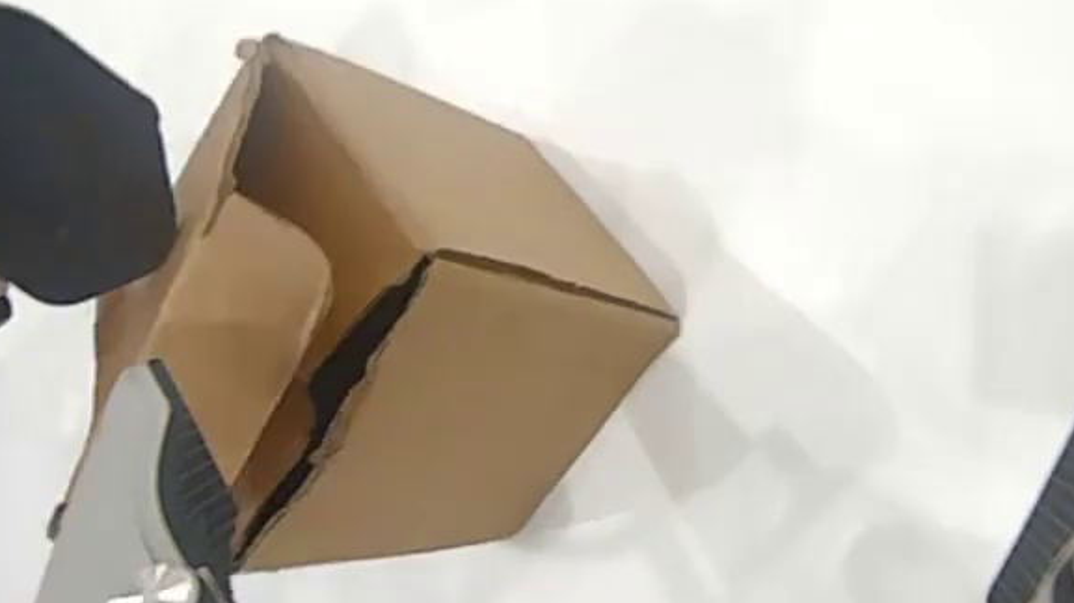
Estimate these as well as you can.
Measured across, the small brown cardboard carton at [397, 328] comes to 3.9 inches.
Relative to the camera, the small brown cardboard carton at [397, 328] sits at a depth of 6.1 inches.
